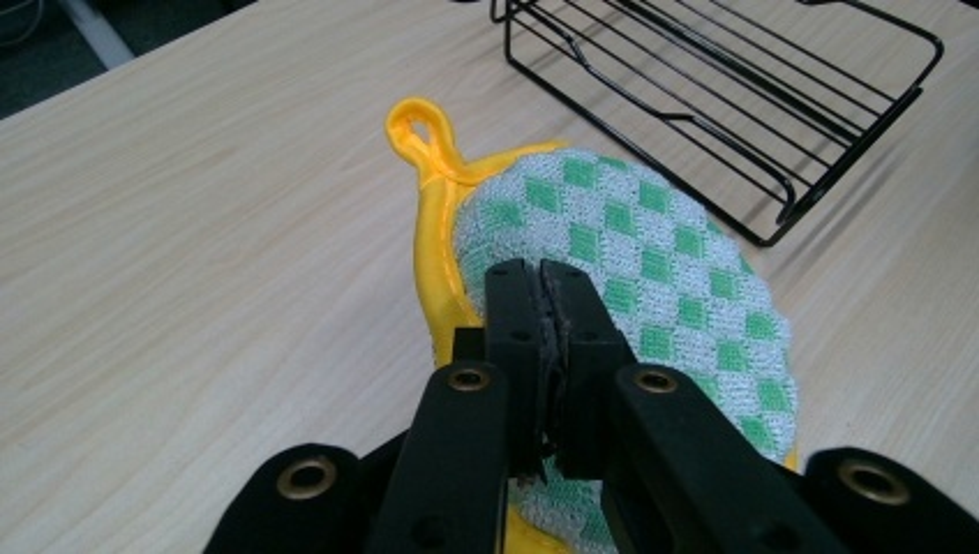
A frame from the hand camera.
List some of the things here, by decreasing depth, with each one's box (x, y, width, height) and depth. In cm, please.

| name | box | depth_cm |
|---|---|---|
| black wire rack | [490, 0, 454, 247] | 30.9 |
| green checkered oven mitt | [453, 148, 344, 404] | 15.1 |

